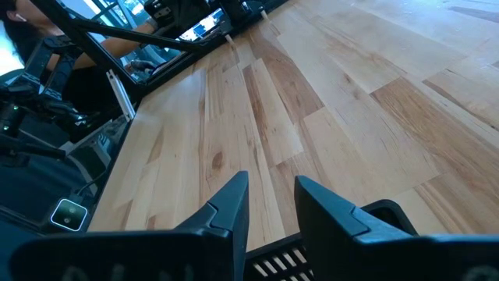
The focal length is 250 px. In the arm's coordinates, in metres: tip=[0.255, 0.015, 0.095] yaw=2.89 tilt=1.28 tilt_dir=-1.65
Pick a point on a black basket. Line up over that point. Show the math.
Black basket: at (276, 261)
Where the gripper would land: (352, 275)
Gap right in the picture ~ -0.034 m
Gap up in the picture ~ 0.000 m
Picture right, in the arm's axes = (cos(yaw), sin(yaw)) = (cos(2.89), sin(2.89)) = (-0.969, 0.249)
Picture up, in the arm's axes = (-sin(yaw), cos(yaw)) = (-0.249, -0.969)
Move = gap right * picture right + gap up * picture up = -0.034 * (-0.969, 0.249) + 0.000 * (-0.249, -0.969) = (0.033, -0.008) m
New position = tip + move = (0.255, 0.015) + (0.033, -0.008) = (0.288, 0.007) m
Distance to move = sqrt(0.033**2 + (-0.008)**2) = 0.034 m
Lined up before moving (within 0.02 m)? 0.034 >= 0.02, so no
